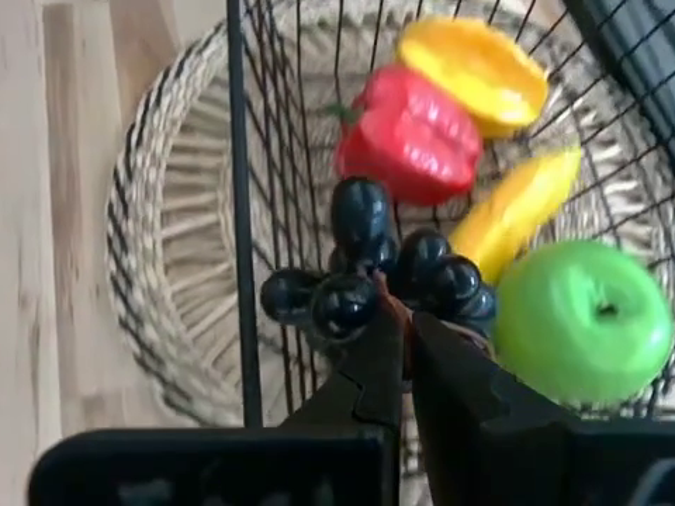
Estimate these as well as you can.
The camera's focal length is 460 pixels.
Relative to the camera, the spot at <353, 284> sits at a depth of 117 mm.
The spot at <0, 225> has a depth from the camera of 265 mm.
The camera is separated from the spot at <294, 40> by 324 mm.
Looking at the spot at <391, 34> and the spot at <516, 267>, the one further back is the spot at <391, 34>.
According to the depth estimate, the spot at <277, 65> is 313 mm from the camera.
